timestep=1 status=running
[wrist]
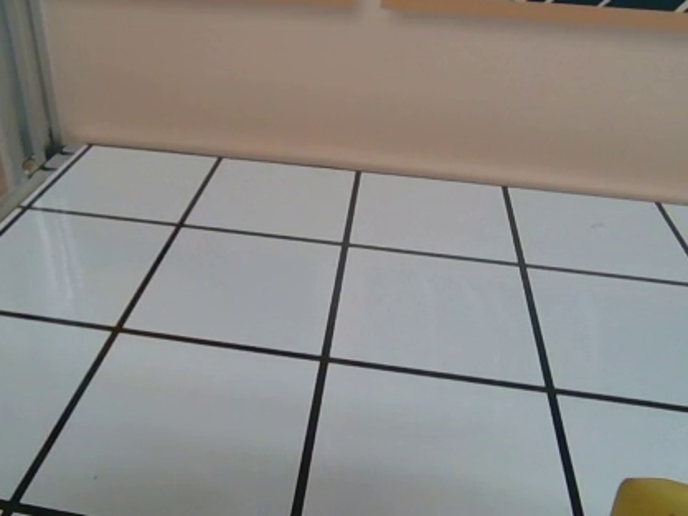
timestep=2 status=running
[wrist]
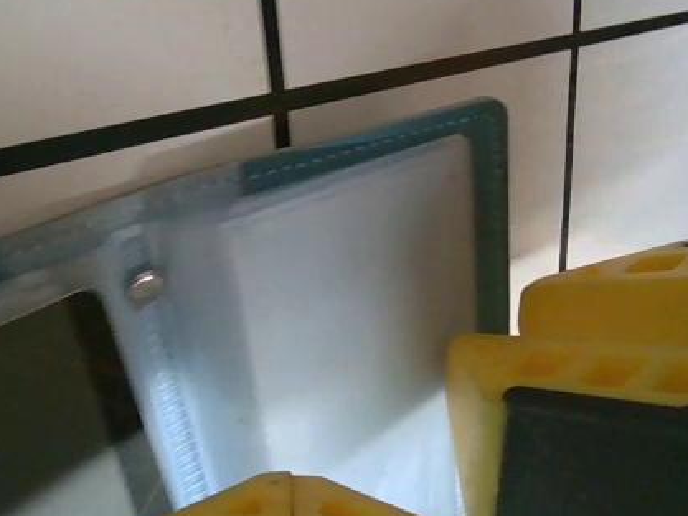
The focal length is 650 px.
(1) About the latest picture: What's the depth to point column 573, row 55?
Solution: The depth of point column 573, row 55 is 181 mm.
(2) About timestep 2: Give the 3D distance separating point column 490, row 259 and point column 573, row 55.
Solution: The Euclidean distance from point column 490, row 259 to point column 573, row 55 measures 67 mm.
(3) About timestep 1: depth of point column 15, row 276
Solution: From the lens, point column 15, row 276 is about 334 mm away.
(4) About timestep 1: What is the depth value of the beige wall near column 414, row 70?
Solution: The picture puts the beige wall near column 414, row 70 at a depth of 465 mm.
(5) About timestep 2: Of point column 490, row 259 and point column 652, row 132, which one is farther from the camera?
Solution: When point column 652, row 132 and point column 490, row 259 are compared by camera distance, the farther is point column 652, row 132.
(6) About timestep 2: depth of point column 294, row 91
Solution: The picture puts point column 294, row 91 at a depth of 121 mm.
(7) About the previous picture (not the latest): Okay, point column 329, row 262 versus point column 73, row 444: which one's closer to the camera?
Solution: Between point column 329, row 262 and point column 73, row 444, the lens is nearest to point column 73, row 444.
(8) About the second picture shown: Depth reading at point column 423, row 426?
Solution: The camera sees point column 423, row 426 at a depth of 142 mm.
